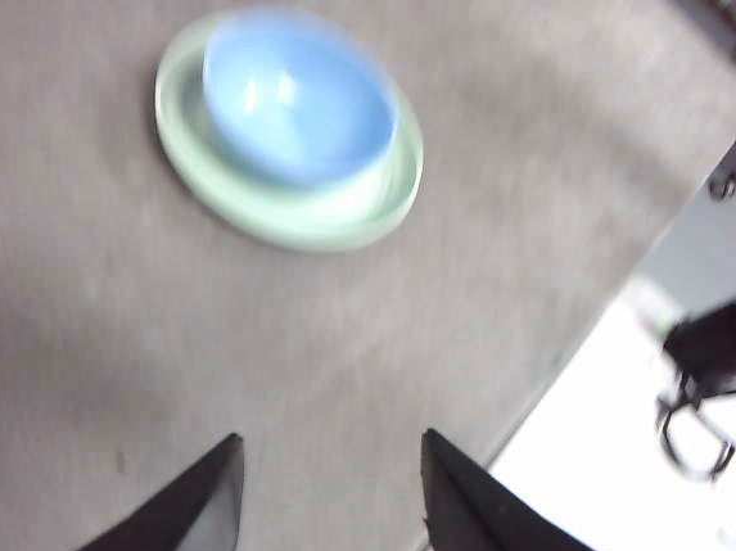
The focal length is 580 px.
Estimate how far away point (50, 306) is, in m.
0.328
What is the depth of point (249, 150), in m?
0.363
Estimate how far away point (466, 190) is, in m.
0.496
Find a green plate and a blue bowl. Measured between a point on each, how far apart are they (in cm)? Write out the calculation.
Green plate: at (346, 215), depth: about 43.3 cm
Blue bowl: at (303, 108), depth: about 45.5 cm
Offset in the image plane: about 9.2 cm
Depth offset = 45.5 - 43.3 = 2.2 cm
Straight-line distance = sqrt(offset in the image plane^2 + depth offset^2) = sqrt(9.2^2 + 2.2^2) = 9.5 cm
